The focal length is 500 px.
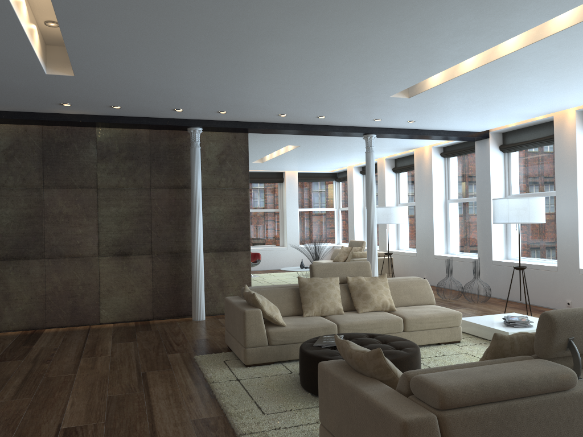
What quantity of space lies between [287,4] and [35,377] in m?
4.13

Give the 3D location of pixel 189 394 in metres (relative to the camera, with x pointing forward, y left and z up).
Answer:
(4.31, 0.87, -1.50)

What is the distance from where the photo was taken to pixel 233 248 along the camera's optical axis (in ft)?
26.4

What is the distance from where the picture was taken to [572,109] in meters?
7.47

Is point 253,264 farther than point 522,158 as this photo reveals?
Yes

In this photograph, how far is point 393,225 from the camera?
12.8 m

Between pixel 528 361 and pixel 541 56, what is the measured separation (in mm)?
3432

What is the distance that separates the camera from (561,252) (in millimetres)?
7705

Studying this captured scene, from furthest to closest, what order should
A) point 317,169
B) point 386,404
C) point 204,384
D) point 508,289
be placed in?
point 317,169 → point 508,289 → point 204,384 → point 386,404

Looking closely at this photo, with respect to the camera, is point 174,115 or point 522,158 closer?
point 174,115

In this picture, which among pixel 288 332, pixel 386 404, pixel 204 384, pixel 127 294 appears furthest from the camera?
pixel 127 294

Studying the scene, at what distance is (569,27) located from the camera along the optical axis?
4.14 metres

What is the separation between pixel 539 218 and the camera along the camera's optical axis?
700cm

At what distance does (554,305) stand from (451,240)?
3177 mm

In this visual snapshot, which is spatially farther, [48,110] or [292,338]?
[48,110]

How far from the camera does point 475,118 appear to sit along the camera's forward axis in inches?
307

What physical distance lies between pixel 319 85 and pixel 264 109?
1.35 m

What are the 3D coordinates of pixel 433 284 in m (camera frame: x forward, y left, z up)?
(10.88, -3.06, -1.43)

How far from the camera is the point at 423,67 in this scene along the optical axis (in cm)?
516

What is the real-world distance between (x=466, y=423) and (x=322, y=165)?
11.9 m

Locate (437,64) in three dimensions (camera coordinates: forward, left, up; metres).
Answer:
(5.04, -1.46, 1.54)

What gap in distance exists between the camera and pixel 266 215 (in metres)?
15.6

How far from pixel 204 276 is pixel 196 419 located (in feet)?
14.0
